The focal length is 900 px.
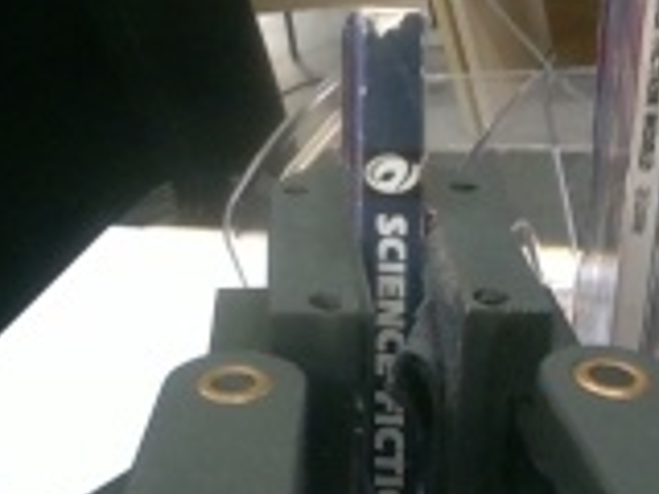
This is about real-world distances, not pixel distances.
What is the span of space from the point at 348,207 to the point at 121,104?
1664 mm

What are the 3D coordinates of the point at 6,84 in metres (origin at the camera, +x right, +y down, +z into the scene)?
(-0.547, -0.275, 1.473)

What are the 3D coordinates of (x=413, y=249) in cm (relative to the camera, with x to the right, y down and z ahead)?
(0.9, 0.0, 9.4)

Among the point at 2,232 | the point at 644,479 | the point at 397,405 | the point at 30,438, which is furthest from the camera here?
the point at 2,232

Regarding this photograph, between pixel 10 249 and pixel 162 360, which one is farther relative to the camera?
pixel 10 249

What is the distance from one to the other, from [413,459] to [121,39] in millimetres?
1563

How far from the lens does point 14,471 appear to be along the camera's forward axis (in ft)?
1.588

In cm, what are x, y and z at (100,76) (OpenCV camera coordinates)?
(-42.9, -32.0, 163.9)

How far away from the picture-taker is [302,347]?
0.080 metres

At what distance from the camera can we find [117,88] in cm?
167.5

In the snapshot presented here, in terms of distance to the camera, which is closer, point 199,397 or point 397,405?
point 199,397

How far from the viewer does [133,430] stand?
483mm

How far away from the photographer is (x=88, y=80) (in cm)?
161.8

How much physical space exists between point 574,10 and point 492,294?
1.914 meters

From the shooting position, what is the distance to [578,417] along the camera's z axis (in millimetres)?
68

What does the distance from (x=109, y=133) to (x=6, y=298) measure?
1.198 ft

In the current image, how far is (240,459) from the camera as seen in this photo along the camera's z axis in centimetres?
6.2

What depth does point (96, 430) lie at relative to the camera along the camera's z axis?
1.613 feet

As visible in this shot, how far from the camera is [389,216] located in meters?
0.094

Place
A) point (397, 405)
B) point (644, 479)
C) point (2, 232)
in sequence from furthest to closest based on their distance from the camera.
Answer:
point (2, 232), point (397, 405), point (644, 479)

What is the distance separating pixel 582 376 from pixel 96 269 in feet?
1.940
